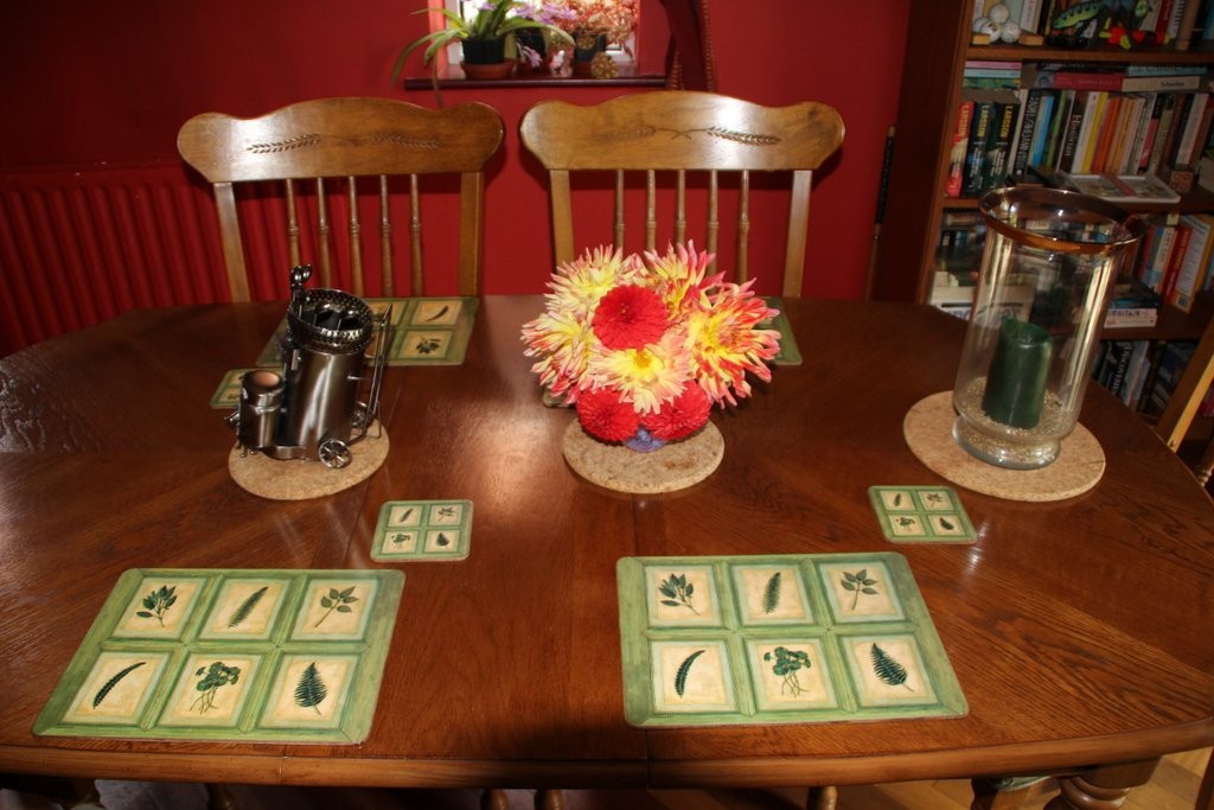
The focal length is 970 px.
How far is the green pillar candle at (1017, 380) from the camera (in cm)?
115.7
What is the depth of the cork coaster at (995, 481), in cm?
117.9
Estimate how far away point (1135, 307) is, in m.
2.441
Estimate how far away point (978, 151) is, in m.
2.277
